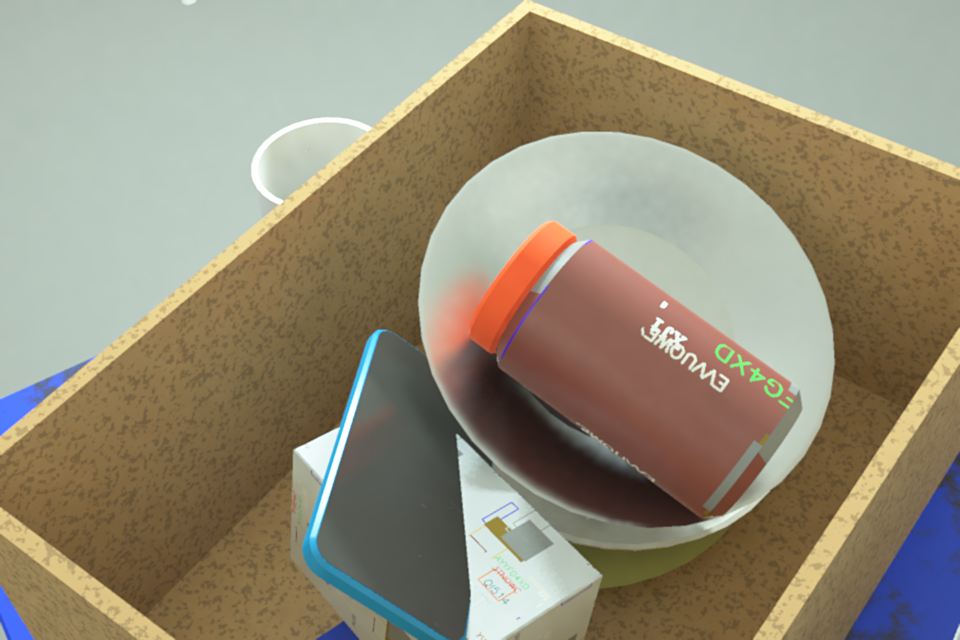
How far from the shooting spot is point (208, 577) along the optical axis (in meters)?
0.669

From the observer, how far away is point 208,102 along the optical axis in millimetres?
2126

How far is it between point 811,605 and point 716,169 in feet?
0.808

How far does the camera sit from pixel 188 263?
1.874 metres

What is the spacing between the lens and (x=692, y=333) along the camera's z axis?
533 millimetres

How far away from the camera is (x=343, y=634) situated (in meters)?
0.594

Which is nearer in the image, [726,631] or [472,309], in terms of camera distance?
[472,309]

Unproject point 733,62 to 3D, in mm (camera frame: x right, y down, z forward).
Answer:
(421, -428, 2138)

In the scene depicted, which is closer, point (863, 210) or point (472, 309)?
point (472, 309)

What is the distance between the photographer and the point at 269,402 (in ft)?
2.181

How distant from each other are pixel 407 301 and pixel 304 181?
101 millimetres

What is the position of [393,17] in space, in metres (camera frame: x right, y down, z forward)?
(-0.152, -0.533, 2.265)

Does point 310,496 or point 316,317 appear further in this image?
point 316,317

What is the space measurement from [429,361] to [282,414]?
141 millimetres

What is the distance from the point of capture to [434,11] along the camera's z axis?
2.272 m

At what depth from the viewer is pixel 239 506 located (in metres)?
0.685

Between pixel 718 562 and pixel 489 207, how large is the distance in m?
0.219
